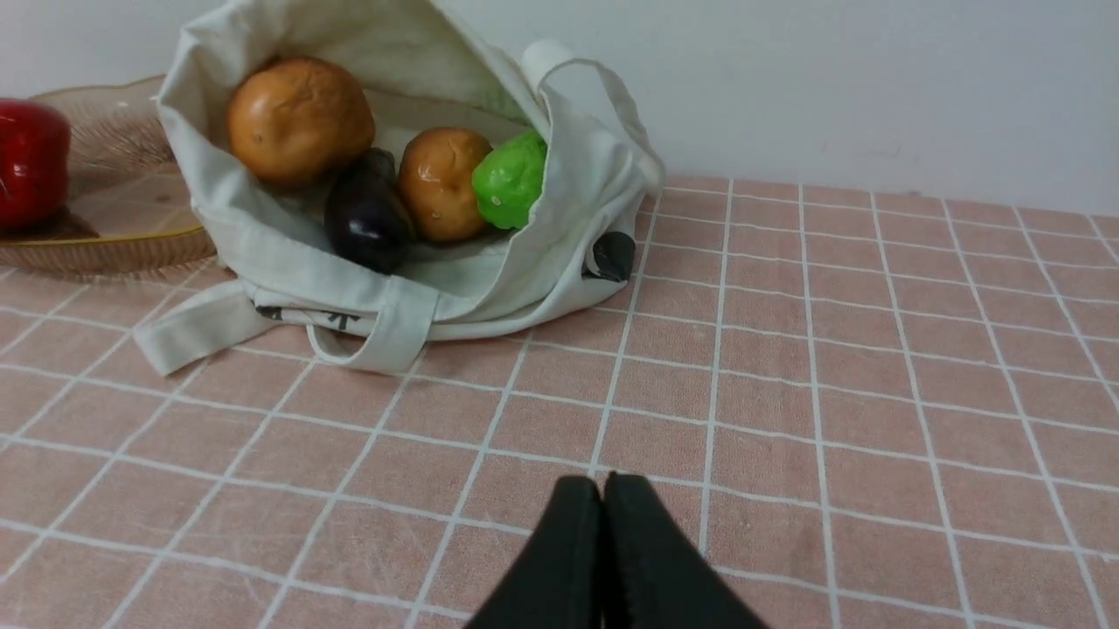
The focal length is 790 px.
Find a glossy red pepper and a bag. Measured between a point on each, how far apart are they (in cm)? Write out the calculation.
Glossy red pepper: at (32, 123), depth: about 43.2 cm
Bag: at (355, 302), depth: about 37.2 cm
Offset in the image plane: about 21.5 cm
Depth offset = 43.2 - 37.2 = 6.0 cm
Distance = sqrt(offset in the image plane^2 + depth offset^2) = sqrt(21.5^2 + 6.0^2) = 22.3 cm
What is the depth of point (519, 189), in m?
0.43
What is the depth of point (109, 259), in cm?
42.9
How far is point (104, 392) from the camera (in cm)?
36.2
